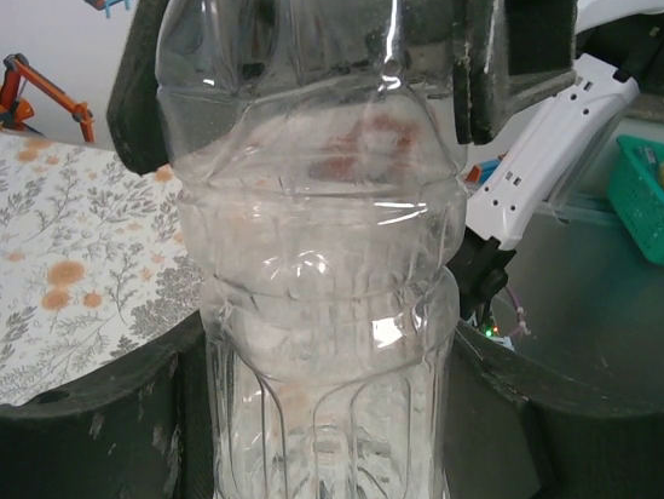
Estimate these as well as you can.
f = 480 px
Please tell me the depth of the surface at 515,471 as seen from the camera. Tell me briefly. The surface at 515,471 sits about 2.8 in away.
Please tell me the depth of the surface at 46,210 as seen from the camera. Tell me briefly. The surface at 46,210 sits about 24.5 in away.
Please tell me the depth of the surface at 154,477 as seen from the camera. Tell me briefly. The surface at 154,477 sits about 3.3 in away.
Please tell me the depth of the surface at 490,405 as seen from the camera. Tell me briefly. The surface at 490,405 sits about 3.3 in away.
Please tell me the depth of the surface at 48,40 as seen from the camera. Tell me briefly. The surface at 48,40 sits about 27.5 in away.
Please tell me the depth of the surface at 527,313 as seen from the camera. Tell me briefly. The surface at 527,313 sits about 25.3 in away.
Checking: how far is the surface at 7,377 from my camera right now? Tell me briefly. I'd estimate 17.9 in.
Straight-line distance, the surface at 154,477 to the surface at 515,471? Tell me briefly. Close to 2.4 in.
